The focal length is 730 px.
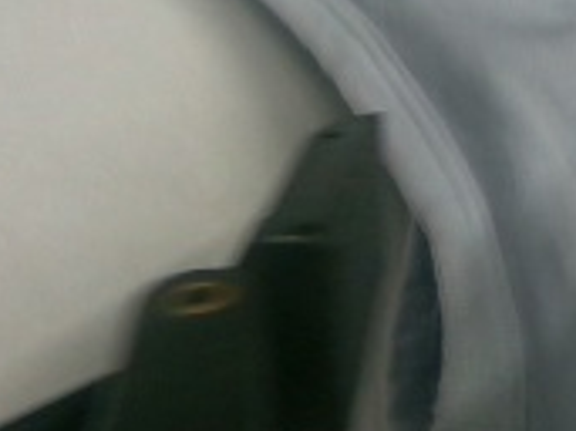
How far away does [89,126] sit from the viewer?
0.556 feet

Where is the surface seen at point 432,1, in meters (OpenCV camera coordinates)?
(0.036, -0.053, 0.175)

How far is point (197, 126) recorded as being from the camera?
0.564 ft

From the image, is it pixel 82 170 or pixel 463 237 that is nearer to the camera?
pixel 463 237

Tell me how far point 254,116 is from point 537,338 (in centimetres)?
8.6

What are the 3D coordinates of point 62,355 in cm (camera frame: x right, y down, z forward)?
(-3.9, 2.5, 14.5)

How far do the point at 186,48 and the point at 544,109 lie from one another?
8.6cm

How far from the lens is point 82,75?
17.6 centimetres

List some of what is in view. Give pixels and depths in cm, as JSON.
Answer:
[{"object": "ribbed hem", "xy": [483, 304], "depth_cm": 12.0}]

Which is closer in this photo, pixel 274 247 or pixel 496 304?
pixel 274 247

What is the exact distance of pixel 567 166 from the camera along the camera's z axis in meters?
0.150

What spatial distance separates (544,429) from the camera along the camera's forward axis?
0.109m

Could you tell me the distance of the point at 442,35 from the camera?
166mm

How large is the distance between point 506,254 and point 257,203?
0.057 meters

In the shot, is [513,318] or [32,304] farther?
[32,304]

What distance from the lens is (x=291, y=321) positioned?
0.077 m

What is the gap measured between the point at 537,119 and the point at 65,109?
0.103 m

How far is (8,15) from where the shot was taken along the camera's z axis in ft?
0.599
